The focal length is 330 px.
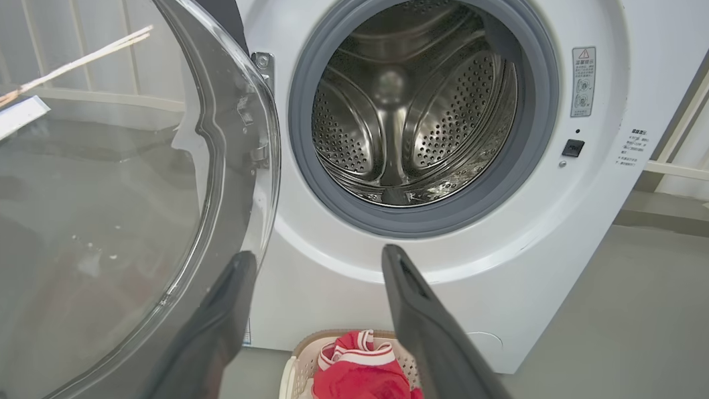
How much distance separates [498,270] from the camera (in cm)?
50.8

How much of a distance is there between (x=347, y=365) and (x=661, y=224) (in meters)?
1.486

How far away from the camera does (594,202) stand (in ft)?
1.495

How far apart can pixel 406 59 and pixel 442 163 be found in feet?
0.856

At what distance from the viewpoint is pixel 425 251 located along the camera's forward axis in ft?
1.698

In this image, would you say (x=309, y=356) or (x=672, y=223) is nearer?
(x=309, y=356)

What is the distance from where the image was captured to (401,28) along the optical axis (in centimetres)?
63.9

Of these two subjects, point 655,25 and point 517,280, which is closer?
point 655,25

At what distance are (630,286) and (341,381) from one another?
3.180 ft

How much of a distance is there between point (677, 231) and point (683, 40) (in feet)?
4.442

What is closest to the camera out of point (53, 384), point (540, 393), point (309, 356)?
point (53, 384)

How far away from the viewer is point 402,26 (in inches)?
25.05

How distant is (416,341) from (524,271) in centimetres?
50.4

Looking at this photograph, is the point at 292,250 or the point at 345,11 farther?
the point at 292,250

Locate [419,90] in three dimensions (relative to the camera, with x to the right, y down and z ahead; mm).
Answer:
(144, -242, 737)

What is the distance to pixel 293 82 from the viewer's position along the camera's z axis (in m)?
0.393

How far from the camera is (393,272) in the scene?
8.8 centimetres

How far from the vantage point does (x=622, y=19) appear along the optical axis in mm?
353

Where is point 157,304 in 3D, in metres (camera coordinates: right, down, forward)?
(-0.175, 0.093, 0.275)

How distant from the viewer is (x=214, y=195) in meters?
0.307

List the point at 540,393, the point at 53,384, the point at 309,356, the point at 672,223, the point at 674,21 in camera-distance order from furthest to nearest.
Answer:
the point at 672,223
the point at 540,393
the point at 309,356
the point at 674,21
the point at 53,384

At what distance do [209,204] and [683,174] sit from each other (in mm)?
1780

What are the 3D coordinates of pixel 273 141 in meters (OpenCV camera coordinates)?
(-0.065, -0.046, 0.256)
